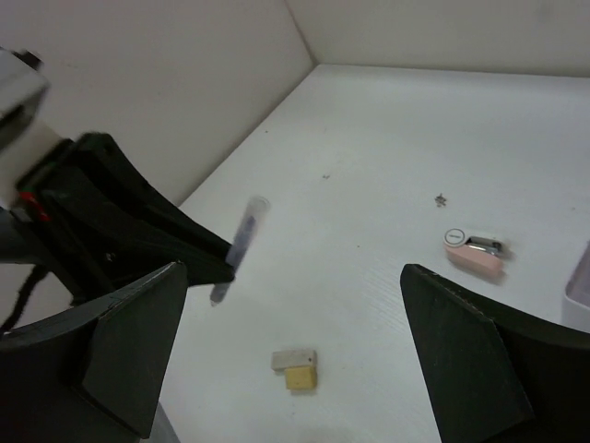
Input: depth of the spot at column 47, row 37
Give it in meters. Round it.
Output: 0.55 m.
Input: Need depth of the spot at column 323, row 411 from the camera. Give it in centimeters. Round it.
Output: 38 cm.
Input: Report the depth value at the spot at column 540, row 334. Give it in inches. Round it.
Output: 3 in.
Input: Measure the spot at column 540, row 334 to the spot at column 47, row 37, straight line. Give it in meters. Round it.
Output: 0.71 m.
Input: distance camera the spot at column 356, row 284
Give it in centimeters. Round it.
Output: 46 cm.
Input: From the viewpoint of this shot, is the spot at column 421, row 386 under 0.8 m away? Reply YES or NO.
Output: YES.
